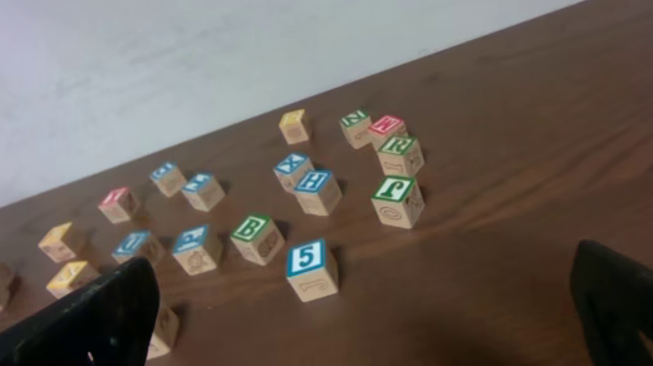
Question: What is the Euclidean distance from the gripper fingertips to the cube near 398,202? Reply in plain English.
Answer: The cube near 398,202 lies roughly 9.0 in from the fingertips.

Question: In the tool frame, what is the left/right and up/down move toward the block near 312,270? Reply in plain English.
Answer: The sideways and vertical offset from the gripper's axis to the block near 312,270 is 1.2 in left and 5.3 in down.

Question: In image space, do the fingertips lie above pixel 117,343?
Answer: Yes.

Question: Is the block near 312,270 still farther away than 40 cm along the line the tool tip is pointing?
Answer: no

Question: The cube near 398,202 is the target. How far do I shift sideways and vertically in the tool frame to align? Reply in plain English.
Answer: The sideways and vertical offset from the gripper's axis to the cube near 398,202 is 1.3 in right and 4.2 in down.

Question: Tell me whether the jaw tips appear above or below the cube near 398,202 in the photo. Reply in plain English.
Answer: The jaw tips appear below the cube near 398,202 in the photo.

